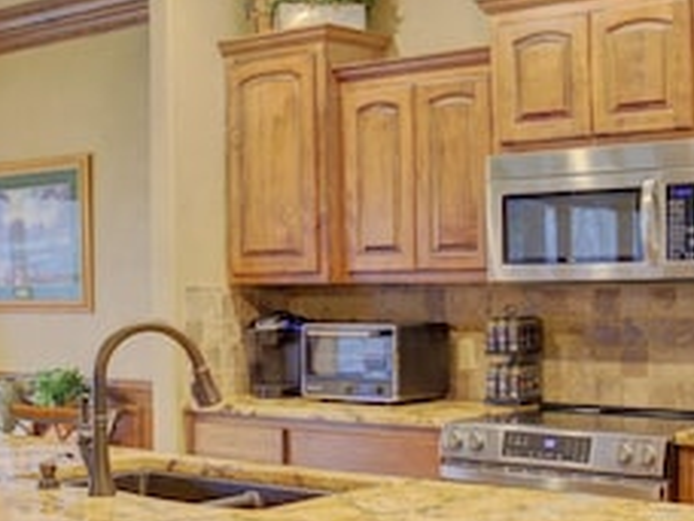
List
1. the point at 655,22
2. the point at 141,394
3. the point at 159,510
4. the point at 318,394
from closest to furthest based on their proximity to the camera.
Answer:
the point at 159,510 < the point at 655,22 < the point at 318,394 < the point at 141,394

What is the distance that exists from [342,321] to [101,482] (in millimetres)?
2566

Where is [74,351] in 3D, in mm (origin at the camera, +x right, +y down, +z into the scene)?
(-1351, 452, 6451)

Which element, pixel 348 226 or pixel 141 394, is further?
pixel 141 394

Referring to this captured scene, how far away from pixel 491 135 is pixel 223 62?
1.23m

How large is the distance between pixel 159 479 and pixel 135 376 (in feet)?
9.24

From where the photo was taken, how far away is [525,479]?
417 cm

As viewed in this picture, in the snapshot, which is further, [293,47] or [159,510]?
[293,47]

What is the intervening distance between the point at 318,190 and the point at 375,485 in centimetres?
224

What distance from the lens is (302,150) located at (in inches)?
201

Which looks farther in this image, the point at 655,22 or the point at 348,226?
the point at 348,226

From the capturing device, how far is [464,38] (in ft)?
16.8

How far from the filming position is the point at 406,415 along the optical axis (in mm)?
4591

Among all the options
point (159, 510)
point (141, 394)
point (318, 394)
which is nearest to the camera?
point (159, 510)

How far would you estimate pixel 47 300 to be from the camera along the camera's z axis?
6.58 metres

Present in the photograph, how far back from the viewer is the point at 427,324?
5033 millimetres

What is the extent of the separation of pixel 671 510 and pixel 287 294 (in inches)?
122

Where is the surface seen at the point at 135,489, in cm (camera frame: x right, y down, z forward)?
(-53, 57, 326)

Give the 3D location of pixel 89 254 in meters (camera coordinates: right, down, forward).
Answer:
(-1.26, -0.03, 6.38)

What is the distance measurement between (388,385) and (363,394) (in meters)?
0.11

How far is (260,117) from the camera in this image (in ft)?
17.1

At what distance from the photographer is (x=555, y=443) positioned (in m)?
4.15

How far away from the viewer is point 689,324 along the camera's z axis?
4.62 m
